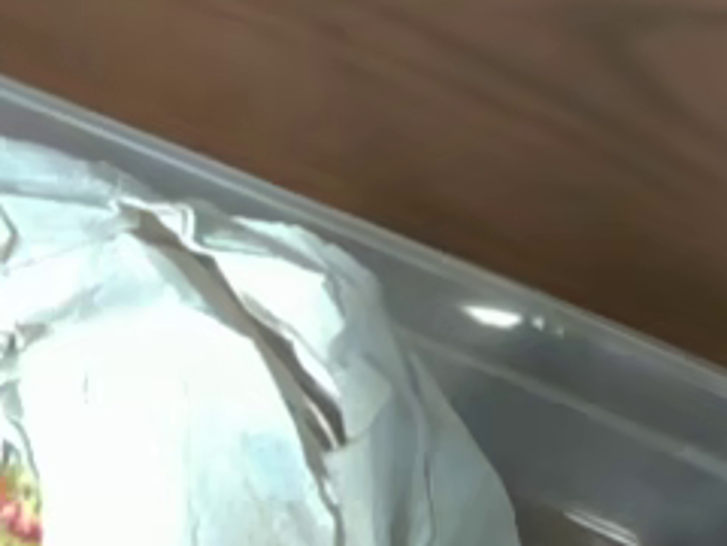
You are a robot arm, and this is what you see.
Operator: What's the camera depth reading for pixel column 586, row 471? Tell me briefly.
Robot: Close to 27.3 cm.
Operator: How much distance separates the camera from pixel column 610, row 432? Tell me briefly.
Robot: Depth: 24.7 cm.
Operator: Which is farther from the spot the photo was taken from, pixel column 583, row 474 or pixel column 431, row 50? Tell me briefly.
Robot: Pixel column 431, row 50, I'd say.
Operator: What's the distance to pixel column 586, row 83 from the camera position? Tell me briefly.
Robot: About 38.0 cm.
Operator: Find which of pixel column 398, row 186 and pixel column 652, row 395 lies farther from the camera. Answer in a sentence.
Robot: Pixel column 398, row 186 is deeper.
